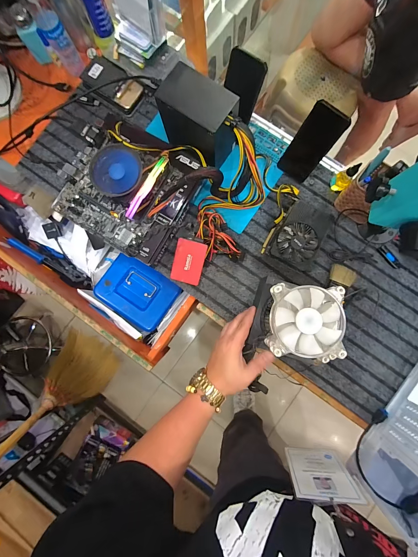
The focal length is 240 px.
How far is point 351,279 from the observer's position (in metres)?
0.56

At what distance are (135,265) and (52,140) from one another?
15.17 inches

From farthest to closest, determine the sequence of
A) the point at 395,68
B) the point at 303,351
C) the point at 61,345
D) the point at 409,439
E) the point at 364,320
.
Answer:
the point at 61,345, the point at 395,68, the point at 364,320, the point at 409,439, the point at 303,351

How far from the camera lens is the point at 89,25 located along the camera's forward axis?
59.7cm

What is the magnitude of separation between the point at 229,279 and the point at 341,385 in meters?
0.35

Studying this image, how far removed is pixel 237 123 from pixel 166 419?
1.824 ft

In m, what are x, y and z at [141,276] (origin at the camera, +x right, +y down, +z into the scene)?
(-0.184, -0.004, 0.669)

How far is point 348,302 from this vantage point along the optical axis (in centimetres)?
56.8

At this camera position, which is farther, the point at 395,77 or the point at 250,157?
the point at 395,77

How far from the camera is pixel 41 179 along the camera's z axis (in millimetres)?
627

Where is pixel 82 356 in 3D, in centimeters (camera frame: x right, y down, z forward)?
(-68.8, 42.6, 132.5)

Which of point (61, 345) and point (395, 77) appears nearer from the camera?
point (395, 77)

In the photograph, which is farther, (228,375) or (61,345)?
(61,345)

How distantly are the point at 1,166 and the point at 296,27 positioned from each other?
123.5 cm

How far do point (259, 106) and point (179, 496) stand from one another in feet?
6.24

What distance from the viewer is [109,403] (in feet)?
4.32

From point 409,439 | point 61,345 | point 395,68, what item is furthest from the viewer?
point 61,345

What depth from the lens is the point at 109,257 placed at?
74.3 cm

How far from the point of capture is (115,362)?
1316mm

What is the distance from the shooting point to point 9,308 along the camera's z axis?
1.36m

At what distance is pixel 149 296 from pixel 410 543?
2.139 ft

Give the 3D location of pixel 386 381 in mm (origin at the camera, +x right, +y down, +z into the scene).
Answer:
(403, 235, 554)

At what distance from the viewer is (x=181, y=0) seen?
0.49m
